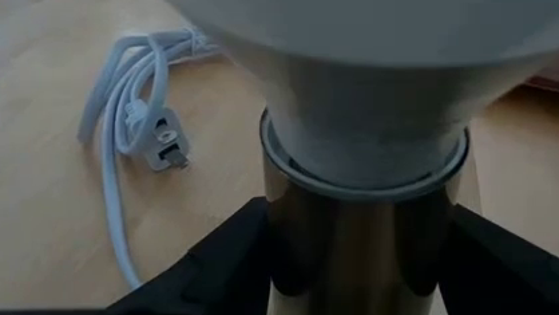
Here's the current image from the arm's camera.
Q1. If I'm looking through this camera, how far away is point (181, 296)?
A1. Close to 6.2 cm.

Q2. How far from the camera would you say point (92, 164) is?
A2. Somewhere near 19.4 cm.

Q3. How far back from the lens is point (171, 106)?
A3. Around 22.8 cm.

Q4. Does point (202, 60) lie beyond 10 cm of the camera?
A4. Yes.

